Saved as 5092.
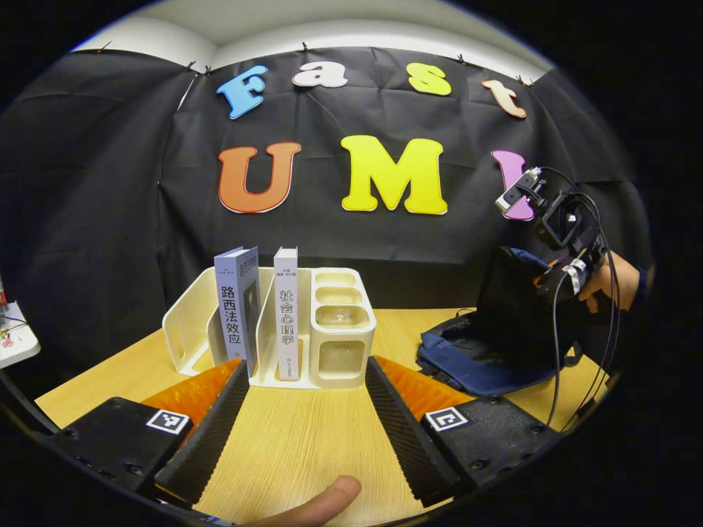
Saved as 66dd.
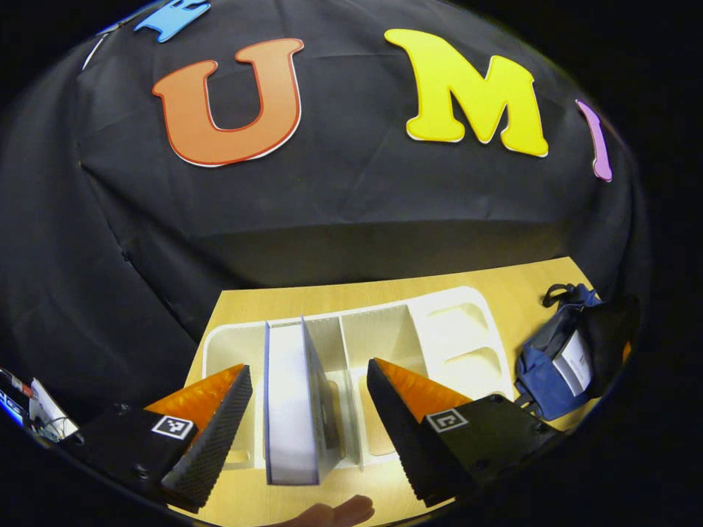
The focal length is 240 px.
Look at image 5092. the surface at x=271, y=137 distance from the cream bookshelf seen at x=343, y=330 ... 77.3cm
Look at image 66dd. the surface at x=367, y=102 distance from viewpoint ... 30.8cm
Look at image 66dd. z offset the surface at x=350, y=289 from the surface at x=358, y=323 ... 26.3cm
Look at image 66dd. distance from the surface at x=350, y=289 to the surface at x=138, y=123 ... 63.5cm
